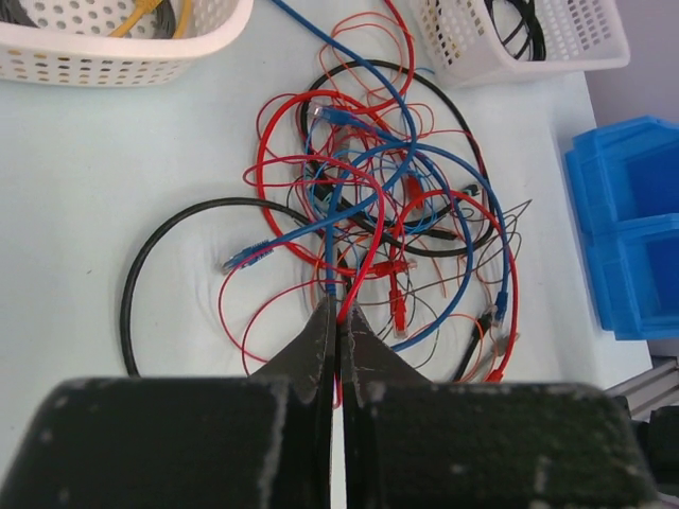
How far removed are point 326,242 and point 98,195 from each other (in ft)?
0.567

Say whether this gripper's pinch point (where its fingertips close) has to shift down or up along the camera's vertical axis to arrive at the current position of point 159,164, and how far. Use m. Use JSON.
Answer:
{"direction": "up", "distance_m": 0.088}

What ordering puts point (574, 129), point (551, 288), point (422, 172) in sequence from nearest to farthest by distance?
point (422, 172) < point (551, 288) < point (574, 129)

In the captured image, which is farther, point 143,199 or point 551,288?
point 551,288

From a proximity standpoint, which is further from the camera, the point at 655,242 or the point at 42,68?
the point at 655,242

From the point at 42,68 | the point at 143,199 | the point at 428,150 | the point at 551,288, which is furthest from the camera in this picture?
the point at 551,288

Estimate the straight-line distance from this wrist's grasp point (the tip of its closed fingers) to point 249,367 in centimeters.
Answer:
20.1

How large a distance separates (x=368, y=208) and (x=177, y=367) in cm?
22.4

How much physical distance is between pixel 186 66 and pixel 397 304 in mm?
250

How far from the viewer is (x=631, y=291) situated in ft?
1.866

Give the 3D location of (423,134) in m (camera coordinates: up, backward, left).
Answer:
(0.142, -0.477, -0.093)

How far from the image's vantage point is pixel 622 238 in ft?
1.883

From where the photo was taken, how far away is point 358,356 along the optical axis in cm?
9.0

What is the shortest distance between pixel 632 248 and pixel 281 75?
66.6cm

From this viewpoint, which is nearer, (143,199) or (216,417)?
(216,417)

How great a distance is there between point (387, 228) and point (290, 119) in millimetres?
138

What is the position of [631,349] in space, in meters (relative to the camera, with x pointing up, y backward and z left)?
(-0.146, -0.652, -0.459)

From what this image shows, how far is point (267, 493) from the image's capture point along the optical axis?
33mm

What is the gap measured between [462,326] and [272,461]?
1.469ft

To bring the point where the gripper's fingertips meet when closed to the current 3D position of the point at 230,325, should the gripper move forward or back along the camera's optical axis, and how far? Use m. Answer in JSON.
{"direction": "forward", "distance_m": 0.172}

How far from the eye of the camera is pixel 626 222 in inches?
22.48

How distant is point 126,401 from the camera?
0.033 m

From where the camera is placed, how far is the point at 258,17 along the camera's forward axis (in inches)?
15.17

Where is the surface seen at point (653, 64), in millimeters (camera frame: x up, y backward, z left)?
(343, -729, -550)

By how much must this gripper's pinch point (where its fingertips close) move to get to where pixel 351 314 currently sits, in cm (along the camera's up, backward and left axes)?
(0.1, 2.7, -0.4)

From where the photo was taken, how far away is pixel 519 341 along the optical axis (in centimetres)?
50.7

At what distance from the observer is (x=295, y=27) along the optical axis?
1.335 feet
